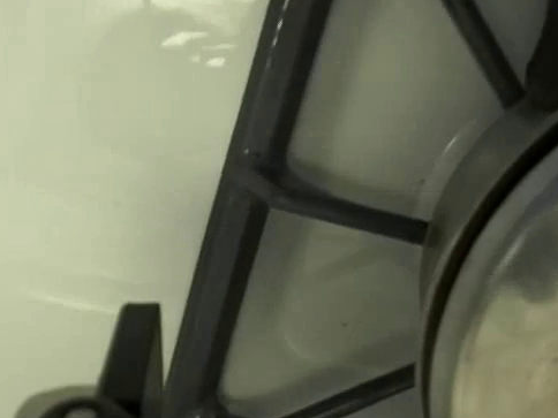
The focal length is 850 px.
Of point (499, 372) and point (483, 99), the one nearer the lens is point (499, 372).
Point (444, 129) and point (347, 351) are 8.9 cm apart.
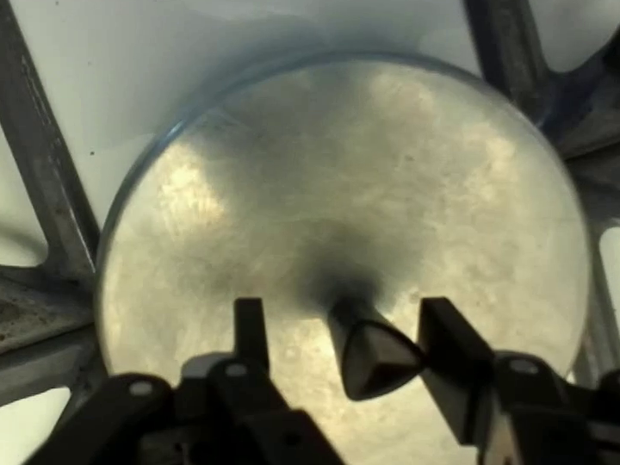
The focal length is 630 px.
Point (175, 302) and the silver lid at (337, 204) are 5.6 cm apart.
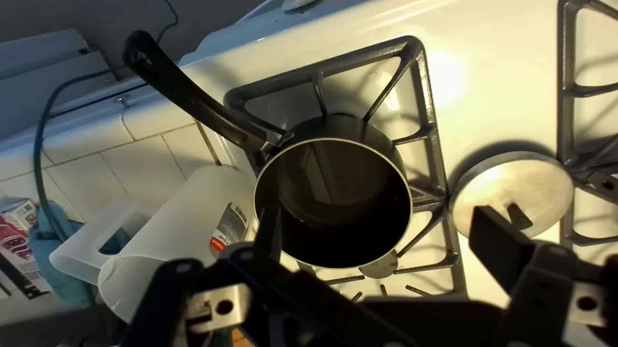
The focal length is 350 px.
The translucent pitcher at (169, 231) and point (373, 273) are 35.4 cm apart.
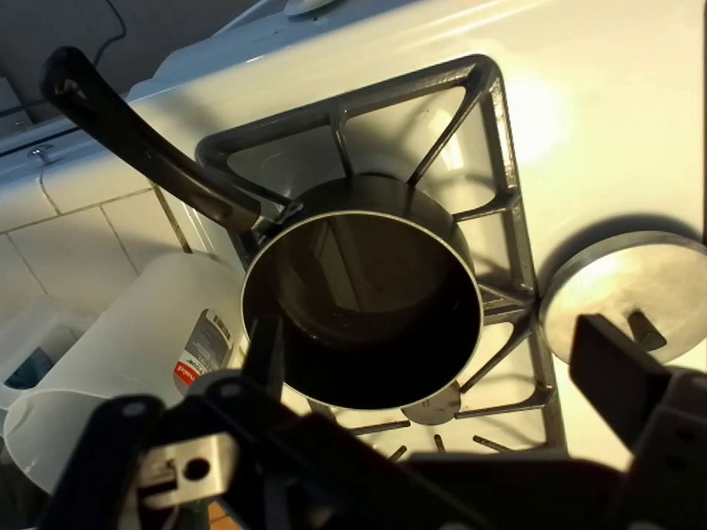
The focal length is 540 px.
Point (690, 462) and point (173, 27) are 141.8 cm apart.
